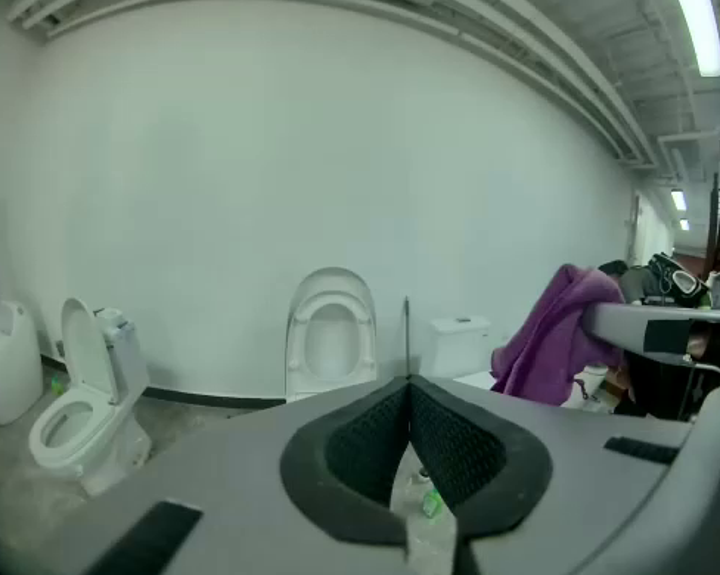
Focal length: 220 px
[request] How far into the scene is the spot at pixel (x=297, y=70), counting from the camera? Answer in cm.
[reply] approx. 71.3 cm
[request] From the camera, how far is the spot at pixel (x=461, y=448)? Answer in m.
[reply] approx. 0.068 m
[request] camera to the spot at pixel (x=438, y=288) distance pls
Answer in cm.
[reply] approx. 103.0 cm
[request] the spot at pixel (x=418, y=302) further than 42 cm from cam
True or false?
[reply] true
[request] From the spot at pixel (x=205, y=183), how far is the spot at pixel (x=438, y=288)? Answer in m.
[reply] approx. 1.110 m
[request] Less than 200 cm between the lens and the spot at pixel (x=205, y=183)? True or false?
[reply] true
